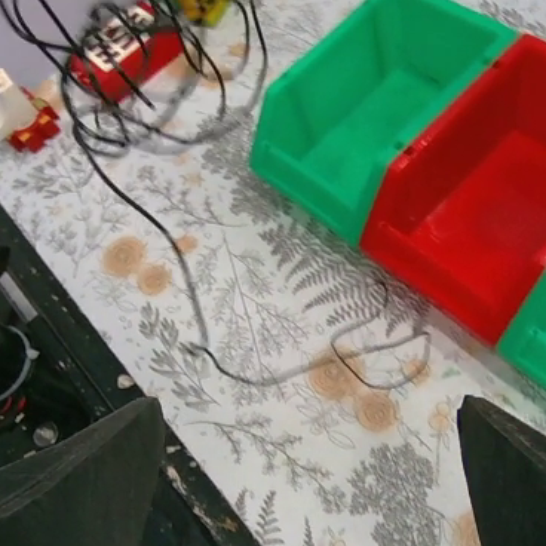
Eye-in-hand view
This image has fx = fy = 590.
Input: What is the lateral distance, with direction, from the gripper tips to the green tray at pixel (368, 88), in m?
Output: 0.045m right
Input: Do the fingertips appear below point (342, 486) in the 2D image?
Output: No
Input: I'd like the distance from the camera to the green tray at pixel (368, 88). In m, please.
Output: About 0.497m
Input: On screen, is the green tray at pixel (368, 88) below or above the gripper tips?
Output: Above
